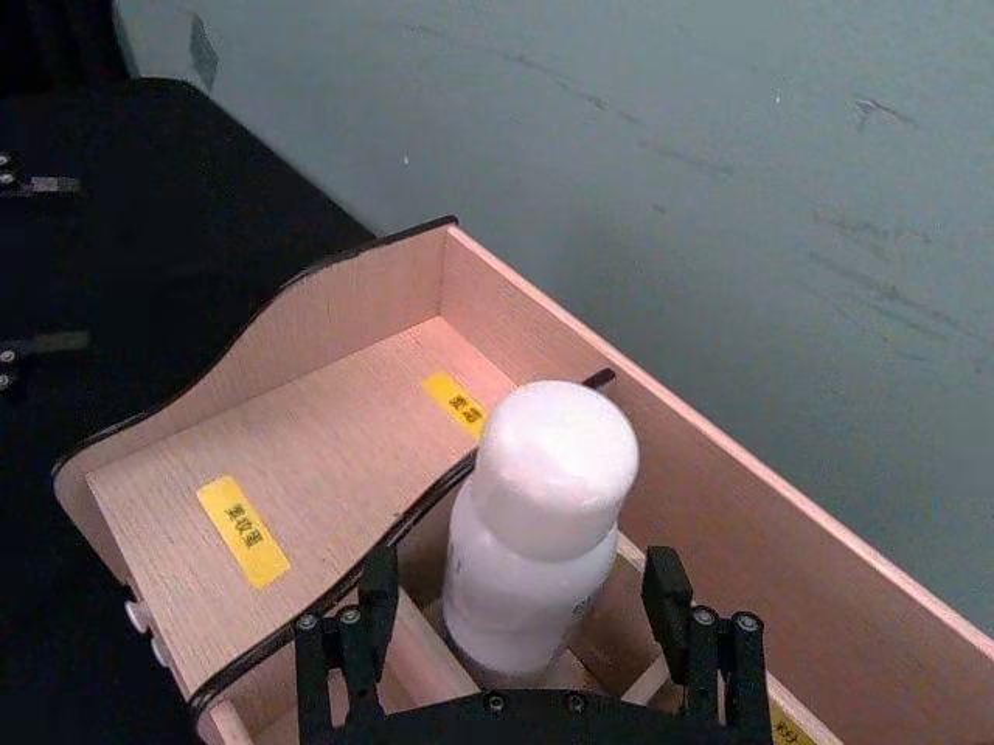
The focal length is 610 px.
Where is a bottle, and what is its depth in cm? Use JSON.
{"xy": [533, 526], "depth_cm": 13.1}
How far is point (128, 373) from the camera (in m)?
0.373
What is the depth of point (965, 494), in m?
0.252
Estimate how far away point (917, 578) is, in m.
0.284
